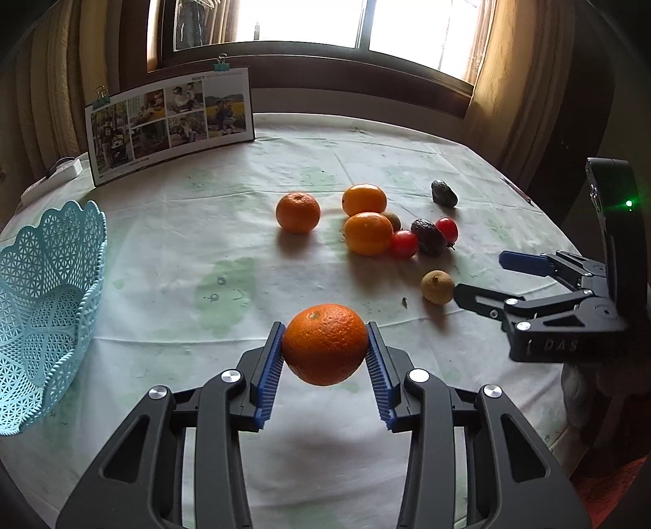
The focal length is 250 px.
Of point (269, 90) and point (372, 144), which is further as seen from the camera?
point (269, 90)

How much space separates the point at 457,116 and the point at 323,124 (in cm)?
68.3

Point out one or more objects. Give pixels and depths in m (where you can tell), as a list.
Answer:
- pale blue lattice basket (45, 309)
- tablecloth (204, 252): 0.198 m
- held orange (324, 344): 0.098 m

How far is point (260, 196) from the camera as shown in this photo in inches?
10.44

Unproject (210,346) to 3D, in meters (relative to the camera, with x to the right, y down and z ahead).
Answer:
(-0.072, 0.051, 0.144)

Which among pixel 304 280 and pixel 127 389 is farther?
pixel 304 280

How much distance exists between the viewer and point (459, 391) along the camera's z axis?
0.07m

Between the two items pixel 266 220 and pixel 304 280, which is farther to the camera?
pixel 266 220

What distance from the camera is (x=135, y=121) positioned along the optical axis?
0.26 m

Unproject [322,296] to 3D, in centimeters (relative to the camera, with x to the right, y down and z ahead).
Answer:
(0.0, 2.1, 18.3)

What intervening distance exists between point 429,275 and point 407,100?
0.83 m

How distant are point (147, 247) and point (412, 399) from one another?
24.0 centimetres

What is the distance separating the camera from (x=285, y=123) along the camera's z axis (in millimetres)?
450

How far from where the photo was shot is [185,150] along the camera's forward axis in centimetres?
33.4

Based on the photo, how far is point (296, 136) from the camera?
413 millimetres

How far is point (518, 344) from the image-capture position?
0.09 metres

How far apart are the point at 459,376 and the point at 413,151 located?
17.65 inches

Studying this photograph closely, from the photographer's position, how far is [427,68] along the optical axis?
0.71m
